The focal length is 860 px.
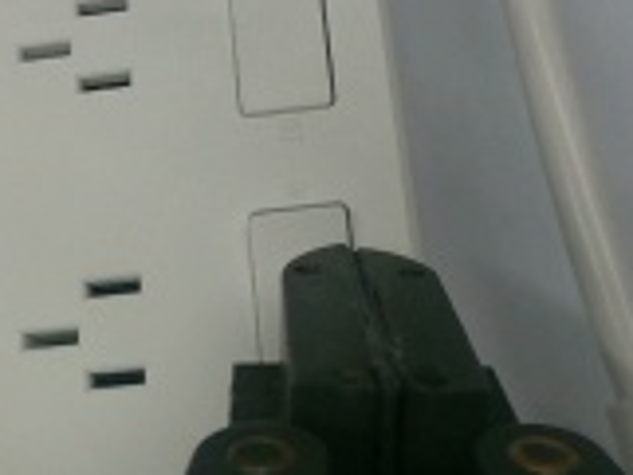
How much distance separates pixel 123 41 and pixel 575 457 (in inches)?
3.52

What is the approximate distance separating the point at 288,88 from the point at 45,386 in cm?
5.4

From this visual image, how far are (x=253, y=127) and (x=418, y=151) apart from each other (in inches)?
1.38

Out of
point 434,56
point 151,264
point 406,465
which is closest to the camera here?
point 406,465

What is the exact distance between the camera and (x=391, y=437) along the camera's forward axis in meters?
0.076

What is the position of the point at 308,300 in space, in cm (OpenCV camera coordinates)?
(-0.1, 0.6, 8.8)

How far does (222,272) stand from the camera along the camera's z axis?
117 millimetres

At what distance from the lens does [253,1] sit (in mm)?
128

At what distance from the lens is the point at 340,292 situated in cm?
8.9

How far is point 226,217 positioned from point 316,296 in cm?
3.4

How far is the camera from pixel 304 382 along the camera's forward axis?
0.075 metres

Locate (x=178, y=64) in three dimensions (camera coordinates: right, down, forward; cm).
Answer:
(-2.0, -2.5, 12.6)

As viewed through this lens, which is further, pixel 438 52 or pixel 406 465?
pixel 438 52

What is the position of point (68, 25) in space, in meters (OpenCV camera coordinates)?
(-0.038, -0.032, 0.129)

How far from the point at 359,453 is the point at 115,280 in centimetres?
5.4

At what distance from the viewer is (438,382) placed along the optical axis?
0.252 ft

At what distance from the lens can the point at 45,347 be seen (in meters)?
0.116

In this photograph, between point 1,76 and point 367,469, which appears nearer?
point 367,469

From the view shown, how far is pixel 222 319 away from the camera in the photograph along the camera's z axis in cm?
11.5

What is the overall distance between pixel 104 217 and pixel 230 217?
18 millimetres

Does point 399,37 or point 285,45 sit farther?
point 399,37

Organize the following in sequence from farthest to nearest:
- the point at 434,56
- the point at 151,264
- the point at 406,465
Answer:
1. the point at 434,56
2. the point at 151,264
3. the point at 406,465

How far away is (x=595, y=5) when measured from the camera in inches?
5.97
